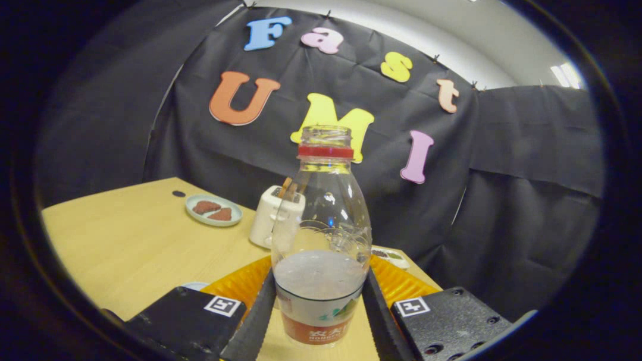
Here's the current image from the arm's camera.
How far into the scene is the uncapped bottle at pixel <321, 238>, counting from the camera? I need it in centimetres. 9.3 centimeters.
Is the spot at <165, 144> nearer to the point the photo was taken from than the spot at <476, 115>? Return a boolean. True
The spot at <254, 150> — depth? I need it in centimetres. 81.5 centimeters.
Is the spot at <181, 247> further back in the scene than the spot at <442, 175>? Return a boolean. False
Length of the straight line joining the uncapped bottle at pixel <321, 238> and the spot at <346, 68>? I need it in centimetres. 104.7 centimeters.
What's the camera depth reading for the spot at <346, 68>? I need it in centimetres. 85.7 centimeters.
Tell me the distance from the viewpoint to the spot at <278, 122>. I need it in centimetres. 82.5 centimeters.
